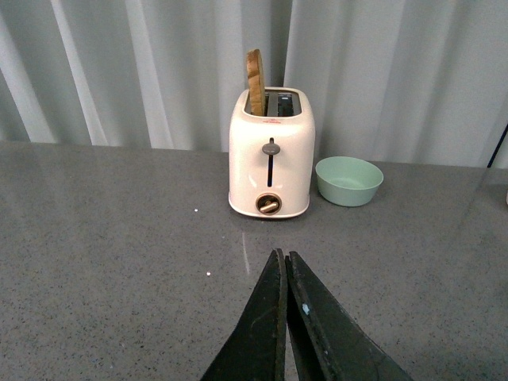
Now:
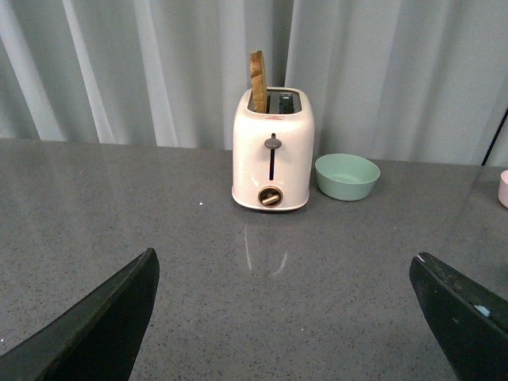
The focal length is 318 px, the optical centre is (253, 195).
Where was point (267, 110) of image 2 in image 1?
[265, 112]
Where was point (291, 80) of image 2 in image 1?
[290, 79]
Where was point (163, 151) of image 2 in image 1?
[157, 153]
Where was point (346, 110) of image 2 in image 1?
[347, 111]
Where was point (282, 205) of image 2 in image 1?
[280, 212]
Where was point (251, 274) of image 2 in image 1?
[248, 288]
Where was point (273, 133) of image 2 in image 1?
[271, 138]
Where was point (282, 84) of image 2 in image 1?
[281, 84]
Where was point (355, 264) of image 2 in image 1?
[359, 277]
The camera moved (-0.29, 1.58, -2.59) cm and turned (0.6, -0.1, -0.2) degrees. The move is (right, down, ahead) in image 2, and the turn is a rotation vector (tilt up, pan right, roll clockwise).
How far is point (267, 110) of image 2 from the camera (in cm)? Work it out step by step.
Match in image 1: (265, 112)
Lens distortion: small
Without the rotation = (265, 112) rotated by (-0.6, 0.1, 0.2) degrees = (266, 116)
Shift in y = 116 − 110 = 6 px, too small to triangulate
Estimated depth ≈ 53.7 cm
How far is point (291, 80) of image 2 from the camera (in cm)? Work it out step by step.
Match in image 1: (290, 79)
Lens distortion: small
Without the rotation = (290, 79) rotated by (-0.6, 0.1, 0.2) degrees = (291, 83)
Shift in y = 83 − 80 = 3 px, too small to triangulate
Estimated depth ≈ 64.6 cm
